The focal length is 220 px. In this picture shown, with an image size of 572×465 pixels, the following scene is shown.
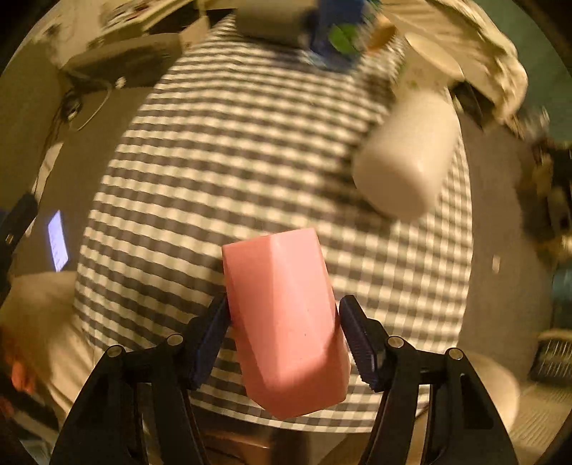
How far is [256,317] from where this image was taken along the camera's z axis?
0.312ft

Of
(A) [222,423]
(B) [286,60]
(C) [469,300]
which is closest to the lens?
(A) [222,423]

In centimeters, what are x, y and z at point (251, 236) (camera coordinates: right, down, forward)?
(-2.6, -0.3, 16.6)

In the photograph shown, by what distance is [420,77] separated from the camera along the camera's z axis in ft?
0.48

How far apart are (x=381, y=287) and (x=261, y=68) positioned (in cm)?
26.2

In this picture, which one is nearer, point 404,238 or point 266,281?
point 266,281

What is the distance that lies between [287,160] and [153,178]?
12.3cm

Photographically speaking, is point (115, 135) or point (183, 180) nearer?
point (183, 180)

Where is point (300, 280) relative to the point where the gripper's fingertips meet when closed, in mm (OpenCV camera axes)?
(6, -18, -30)

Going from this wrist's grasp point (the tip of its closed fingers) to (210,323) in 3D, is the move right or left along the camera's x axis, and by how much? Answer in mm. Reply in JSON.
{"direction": "left", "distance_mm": 33}

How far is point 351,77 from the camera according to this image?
0.20 m

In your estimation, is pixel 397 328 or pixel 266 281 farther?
pixel 397 328

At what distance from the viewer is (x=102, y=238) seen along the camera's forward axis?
15.6 cm

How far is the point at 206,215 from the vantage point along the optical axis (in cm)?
16.7

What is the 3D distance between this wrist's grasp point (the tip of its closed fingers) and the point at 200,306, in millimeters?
72

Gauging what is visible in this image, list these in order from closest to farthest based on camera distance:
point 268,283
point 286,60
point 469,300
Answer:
point 268,283 < point 469,300 < point 286,60

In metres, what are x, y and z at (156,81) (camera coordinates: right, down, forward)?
(-0.371, -0.457, 0.429)

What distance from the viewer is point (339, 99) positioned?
195 mm

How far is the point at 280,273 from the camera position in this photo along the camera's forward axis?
3.83 inches

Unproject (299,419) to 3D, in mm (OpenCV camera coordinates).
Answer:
(12, 151, 140)

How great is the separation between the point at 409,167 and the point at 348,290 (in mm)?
100

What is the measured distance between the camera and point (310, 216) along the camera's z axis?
0.561 ft

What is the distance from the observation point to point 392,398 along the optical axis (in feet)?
0.15

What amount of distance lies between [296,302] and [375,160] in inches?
3.90

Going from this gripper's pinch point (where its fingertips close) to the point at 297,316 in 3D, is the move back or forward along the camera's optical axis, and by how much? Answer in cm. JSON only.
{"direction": "back", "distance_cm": 3.5}

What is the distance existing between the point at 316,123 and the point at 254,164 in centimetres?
7.3

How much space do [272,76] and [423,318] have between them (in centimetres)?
29.0
